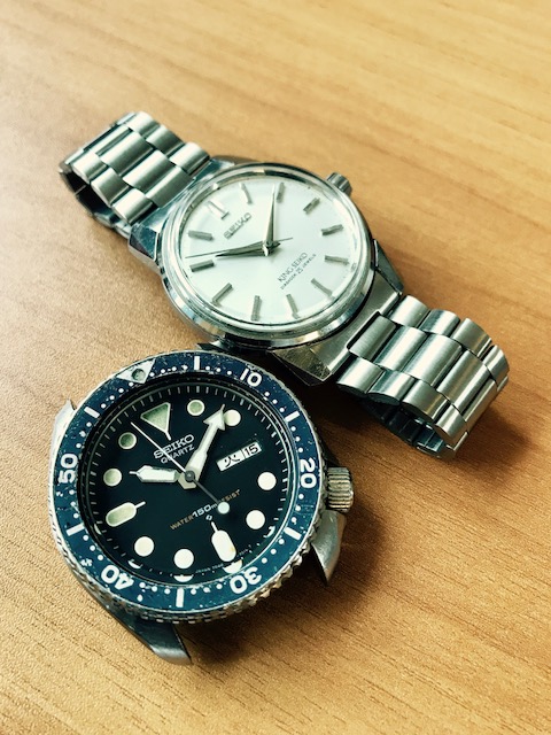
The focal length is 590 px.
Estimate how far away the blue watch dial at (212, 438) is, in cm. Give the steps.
Edges: (49, 488), (326, 488)
Real size ~ 4.1 cm
Size in pixels = 326 - 49 = 277 px
Depth = focal length * real size / size in pixels = 590 * 4.1 / 277 = 8.7 cm
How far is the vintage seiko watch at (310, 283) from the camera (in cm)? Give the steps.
Edges: (140, 114), (454, 452)
Real size ~ 8.2 cm
Size in pixels = sqrt((454 - 140)**2 + (452 - 114)**2) = 461 px
Depth = focal length * real size / size in pixels = 590 * 8.2 / 461 = 10.5 cm
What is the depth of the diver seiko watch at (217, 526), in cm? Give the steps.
Edges: (67, 566), (313, 424)
Real size ~ 4.4 cm
Size in pixels = sqrt((313 - 67)**2 + (566 - 424)**2) = 284 px
Depth = focal length * real size / size in pixels = 590 * 4.4 / 284 = 9.1 cm
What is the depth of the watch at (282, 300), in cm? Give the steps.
Edges: (138, 114), (452, 453)
Real size ~ 8.2 cm
Size in pixels = sqrt((452 - 138)**2 + (453 - 114)**2) = 462 px
Depth = focal length * real size / size in pixels = 590 * 8.2 / 462 = 10.5 cm
